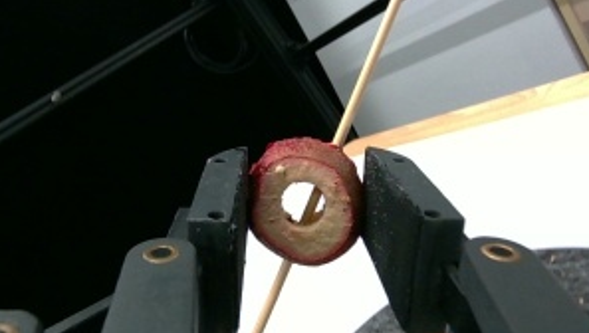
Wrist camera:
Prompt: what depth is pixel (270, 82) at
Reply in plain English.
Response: That's 1.50 meters.

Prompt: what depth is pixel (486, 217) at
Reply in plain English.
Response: That's 0.31 meters.

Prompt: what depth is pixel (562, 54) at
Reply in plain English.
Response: That's 1.25 meters.

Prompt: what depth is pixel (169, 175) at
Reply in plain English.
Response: That's 1.28 meters.

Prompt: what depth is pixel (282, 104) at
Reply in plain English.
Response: That's 1.53 meters.

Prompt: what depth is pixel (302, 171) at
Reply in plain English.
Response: That's 0.11 meters.

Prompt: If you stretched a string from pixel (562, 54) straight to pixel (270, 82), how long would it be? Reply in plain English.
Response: About 0.88 meters, straight-line.

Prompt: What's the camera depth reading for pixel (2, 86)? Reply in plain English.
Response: It's roughly 1.05 meters from the lens.

